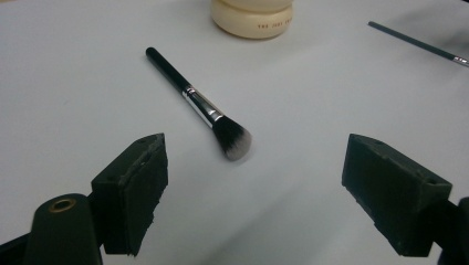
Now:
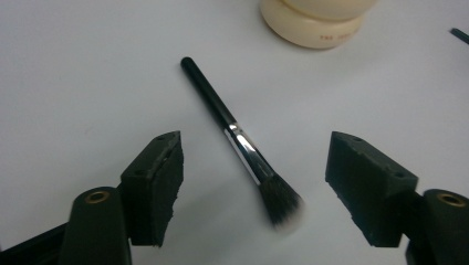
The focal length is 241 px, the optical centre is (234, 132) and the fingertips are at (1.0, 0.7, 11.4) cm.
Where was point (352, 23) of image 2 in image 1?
[284, 13]
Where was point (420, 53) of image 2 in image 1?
[347, 38]
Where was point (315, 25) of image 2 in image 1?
[255, 18]
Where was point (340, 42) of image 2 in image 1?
[277, 31]
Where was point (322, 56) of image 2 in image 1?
[266, 44]
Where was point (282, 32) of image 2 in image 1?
[229, 28]
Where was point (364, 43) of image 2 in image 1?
[300, 34]
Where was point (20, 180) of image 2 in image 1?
out of view
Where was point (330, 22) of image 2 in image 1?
[266, 14]
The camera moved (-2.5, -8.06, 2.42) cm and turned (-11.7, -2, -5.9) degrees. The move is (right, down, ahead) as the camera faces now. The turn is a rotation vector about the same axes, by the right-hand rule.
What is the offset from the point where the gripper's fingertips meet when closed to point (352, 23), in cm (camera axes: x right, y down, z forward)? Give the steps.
In image 1: (284, 13)
Lens distortion: small
Without the rotation = (284, 13) rotated by (11.7, 2, 5.9) degrees = (317, -50)
Shift in y = -50 − 23 = -73 px
Pixels from centre = -50 − 132 = -182 px
Depth = (focal length × move down − pixels from centre × move ahead) / shift = (241 × (-8.06) − (-182) × 2.42) / (-73) = (-1942.46 − (-440.44)) / (-73) = -1502.02 / (-73) = 20.6 cm
Right of the camera = (x − centre x) × depth / focal length = (352 − 234) × 20.6 / 241 = 10.1 cm
Down from the camera = (y − centre y) × depth / focal length = (23 − 132) × 20.6 / 241 = -9.3 cm
Offset = (right, down, depth) − fingertips = (10.1, -9.3, 20.6) − (1.0, 0.7, 11.4) = (9.1, -10.0, 9.2) cm
Between the fingers? no
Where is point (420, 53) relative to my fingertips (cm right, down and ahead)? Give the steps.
In image 1: (347, 38)
Lens distortion: small
Without the rotation = (347, 38) rotated by (11.7, 2, 5.9) degrees = (383, -12)
Shift in y = -12 − 53 = -65 px
Pixels from centre = -12 − 132 = -144 px
Depth = (focal length × move down − pixels from centre × move ahead) / shift = (241 × (-8.06) − (-144) × 2.42) / (-65) = (-1942.46 − (-348.48)) / (-65) = -1593.98 / (-65) = 24.5 cm
Right of the camera ≈ 19.2 cm
Down from the camera ≈ -8.2 cm
Offset = (right, down, depth) − fingertips = (19.2, -8.2, 24.5) − (1.0, 0.7, 11.4) = (18.2, -8.9, 13.1) cm
Between the fingers? no
